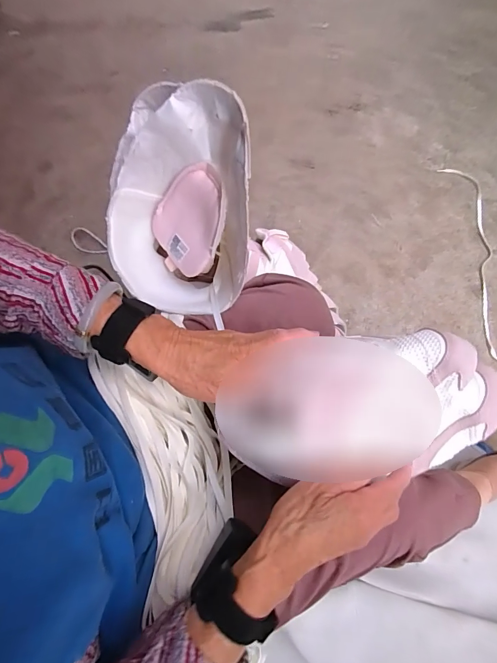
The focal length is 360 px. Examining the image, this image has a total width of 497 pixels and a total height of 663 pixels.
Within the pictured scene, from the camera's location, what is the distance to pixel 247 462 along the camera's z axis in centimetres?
32.3

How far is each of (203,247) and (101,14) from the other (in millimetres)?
1222

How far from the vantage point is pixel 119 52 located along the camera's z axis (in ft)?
3.792

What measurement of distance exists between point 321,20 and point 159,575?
57.96 inches

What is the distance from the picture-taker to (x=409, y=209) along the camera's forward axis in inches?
35.70

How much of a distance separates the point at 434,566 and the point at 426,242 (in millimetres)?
700

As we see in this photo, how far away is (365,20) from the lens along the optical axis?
116.9cm

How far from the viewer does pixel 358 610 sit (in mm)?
561

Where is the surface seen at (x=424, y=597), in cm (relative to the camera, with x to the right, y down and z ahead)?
(31.5, 47.6, 57.4)

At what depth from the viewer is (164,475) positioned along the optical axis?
357mm

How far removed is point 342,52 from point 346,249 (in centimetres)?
66.5

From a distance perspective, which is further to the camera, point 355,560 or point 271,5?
point 271,5

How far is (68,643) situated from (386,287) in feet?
2.715

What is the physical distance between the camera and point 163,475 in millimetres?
358

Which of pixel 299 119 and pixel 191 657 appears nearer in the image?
pixel 191 657

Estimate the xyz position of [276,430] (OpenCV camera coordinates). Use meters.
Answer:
(0.027, 0.094, 0.327)

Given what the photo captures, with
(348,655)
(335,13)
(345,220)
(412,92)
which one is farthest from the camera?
(335,13)

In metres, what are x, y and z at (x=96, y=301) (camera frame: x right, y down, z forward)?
(-0.120, -0.021, 0.303)

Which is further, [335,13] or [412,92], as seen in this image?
[335,13]

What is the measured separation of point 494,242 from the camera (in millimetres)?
865

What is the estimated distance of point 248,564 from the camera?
9.73 inches

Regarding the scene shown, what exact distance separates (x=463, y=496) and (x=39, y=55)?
1530mm

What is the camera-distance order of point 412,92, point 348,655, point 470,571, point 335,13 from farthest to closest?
1. point 335,13
2. point 412,92
3. point 470,571
4. point 348,655
